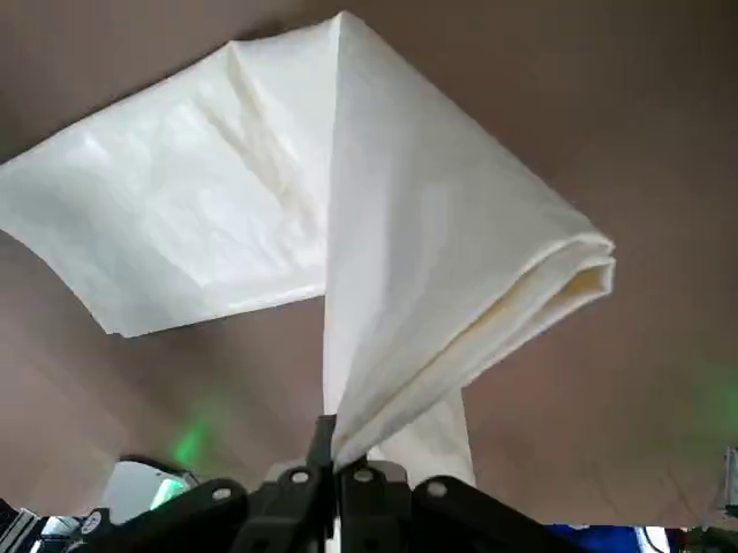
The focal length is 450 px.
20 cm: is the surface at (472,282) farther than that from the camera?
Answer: no
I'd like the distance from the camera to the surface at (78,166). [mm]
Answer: 434 mm
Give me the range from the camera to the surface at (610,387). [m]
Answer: 0.491 m
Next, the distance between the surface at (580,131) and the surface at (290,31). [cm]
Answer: 22.9 cm
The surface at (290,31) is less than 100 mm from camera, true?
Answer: no
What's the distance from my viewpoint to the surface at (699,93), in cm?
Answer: 30.3 cm
